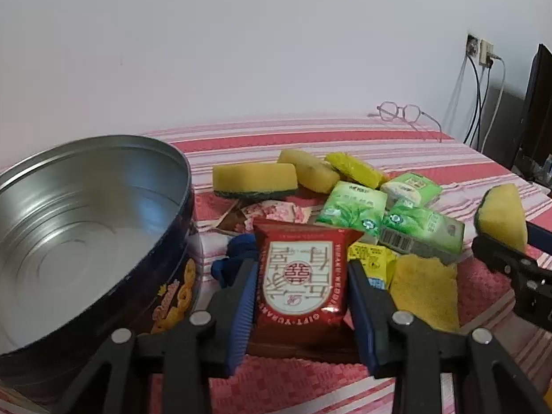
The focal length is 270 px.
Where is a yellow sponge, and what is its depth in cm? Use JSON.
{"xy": [499, 216], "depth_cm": 14.6}
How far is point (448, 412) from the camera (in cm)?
10.4
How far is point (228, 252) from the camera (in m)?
0.17
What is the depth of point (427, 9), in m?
0.54
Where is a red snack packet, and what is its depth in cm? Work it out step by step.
Location: (303, 292)
Edges: (258, 279), (347, 290)
Apparent span = sqrt((347 - 258)^2 + (290 - 279)^2) = 90 px
True span: about 3.2 cm
Distance from the camera = focal length * true span / apparent span = 270 * 3.2 / 90 = 9.6 cm
